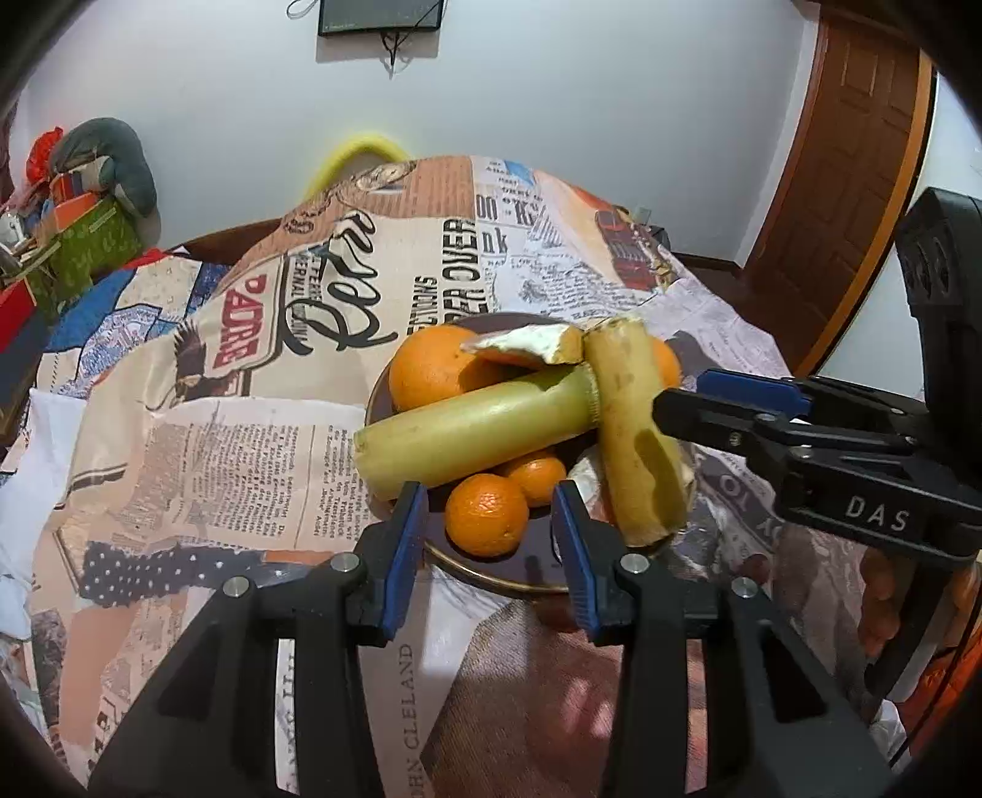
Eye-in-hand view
If the newspaper-print cloth located at <206, 488> were shoved to the left across the picture, would it head toward the edge or the middle?
The edge

To keep a napkin apart from the newspaper-print cloth located at <206, 488>, which side of the photo, left or right, should it be placed on?
Right

